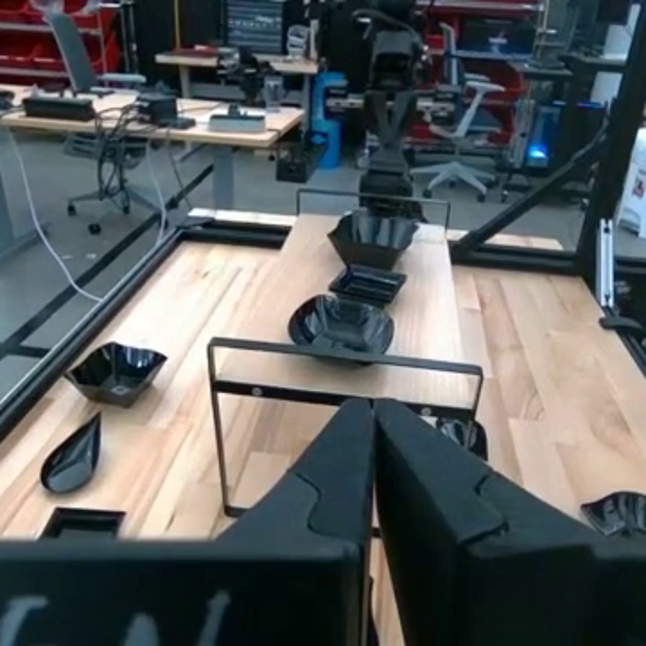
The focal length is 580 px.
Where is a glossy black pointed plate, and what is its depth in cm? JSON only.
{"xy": [115, 370], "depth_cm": 65.7}
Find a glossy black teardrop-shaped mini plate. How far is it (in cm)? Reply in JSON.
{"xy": [72, 460], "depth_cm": 54.8}
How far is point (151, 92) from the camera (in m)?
2.42
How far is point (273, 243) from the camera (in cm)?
106.9
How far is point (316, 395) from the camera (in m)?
0.44
